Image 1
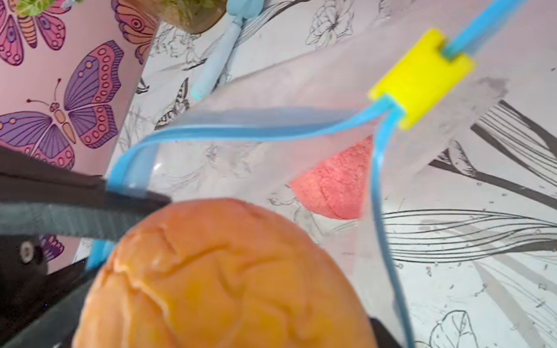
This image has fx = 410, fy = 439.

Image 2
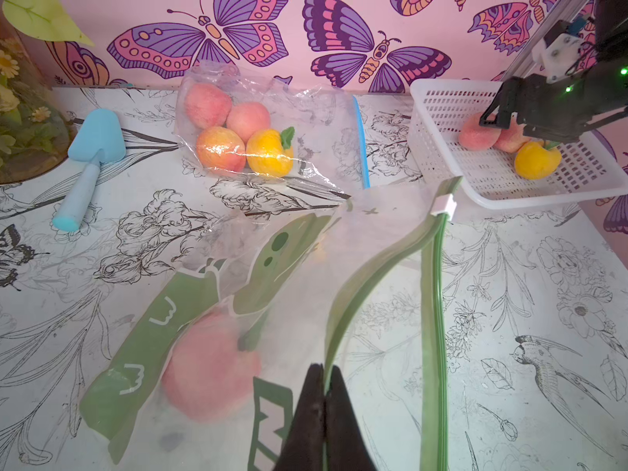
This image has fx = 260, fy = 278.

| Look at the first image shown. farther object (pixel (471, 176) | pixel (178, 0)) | pixel (178, 0) |
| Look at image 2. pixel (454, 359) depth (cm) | 35 |
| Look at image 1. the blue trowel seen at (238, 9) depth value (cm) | 50 |
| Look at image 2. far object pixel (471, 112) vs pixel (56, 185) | pixel (471, 112) |
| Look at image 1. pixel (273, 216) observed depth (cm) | 9 |
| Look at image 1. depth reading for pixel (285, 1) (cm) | 46 |
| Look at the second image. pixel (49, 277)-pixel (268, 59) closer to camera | pixel (49, 277) |
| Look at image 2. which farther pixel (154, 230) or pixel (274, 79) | pixel (274, 79) |
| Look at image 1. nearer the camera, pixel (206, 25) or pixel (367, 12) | pixel (367, 12) |
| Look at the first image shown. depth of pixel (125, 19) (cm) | 69 |
